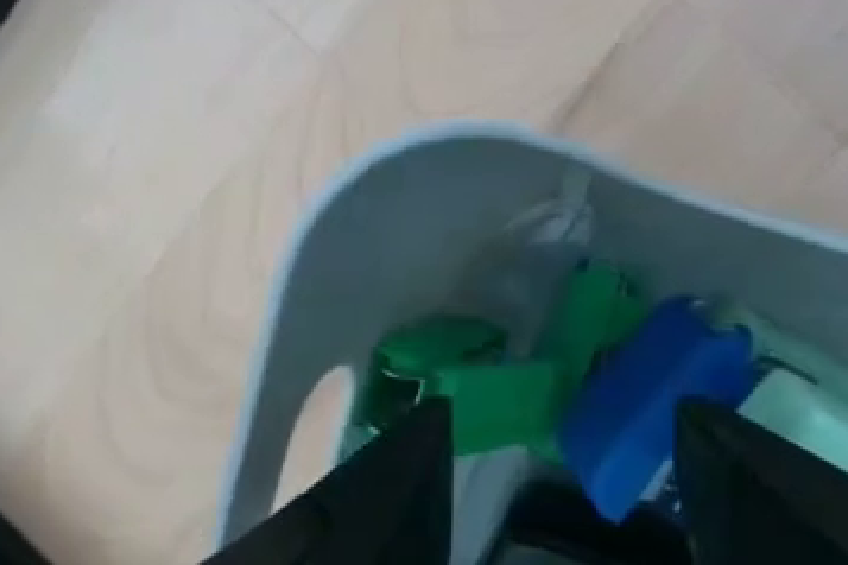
### Looking at the image, is the stapler at pixel (649, 400) situated on the gripper's left or right?
(A) right
(B) left
A

### remaining gripper advance to the stapler at pixel (649, 400)?
11 millimeters.

